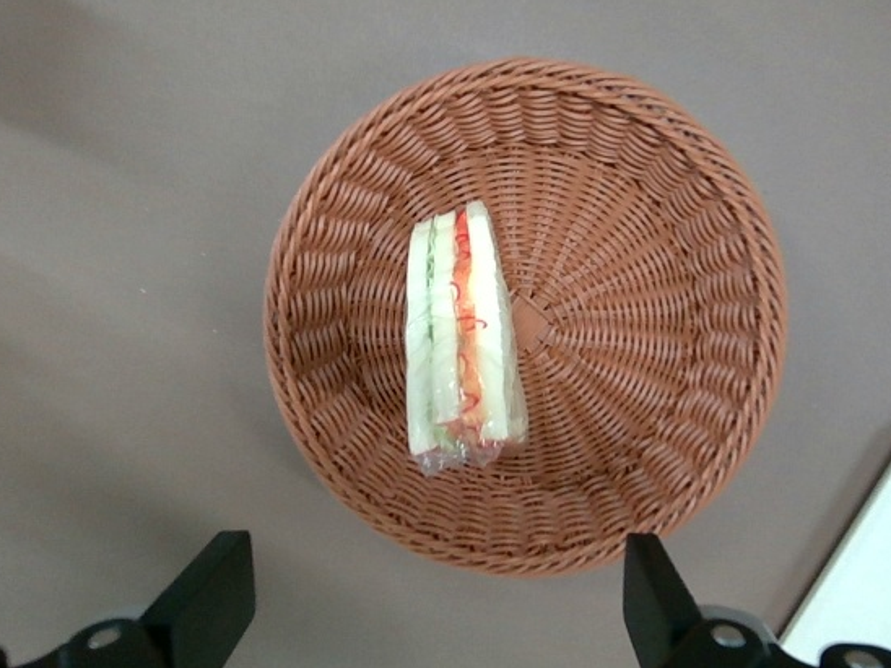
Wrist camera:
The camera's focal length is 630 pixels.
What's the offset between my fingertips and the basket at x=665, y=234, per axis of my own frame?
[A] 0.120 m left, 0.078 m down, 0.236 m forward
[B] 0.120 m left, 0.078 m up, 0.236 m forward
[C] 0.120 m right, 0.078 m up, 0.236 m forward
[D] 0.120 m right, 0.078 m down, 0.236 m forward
C
